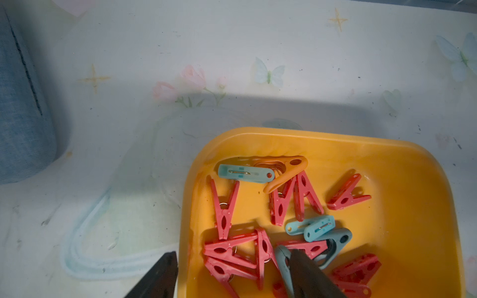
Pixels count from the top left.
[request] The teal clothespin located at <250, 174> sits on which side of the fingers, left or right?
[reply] Right
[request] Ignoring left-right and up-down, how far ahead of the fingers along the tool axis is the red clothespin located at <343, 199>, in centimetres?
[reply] 9.5 cm
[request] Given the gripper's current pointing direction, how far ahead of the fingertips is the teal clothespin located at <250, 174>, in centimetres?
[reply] 8.1 cm
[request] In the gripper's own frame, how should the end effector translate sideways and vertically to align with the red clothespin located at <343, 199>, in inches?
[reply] Right 5.2 in, down 1.6 in
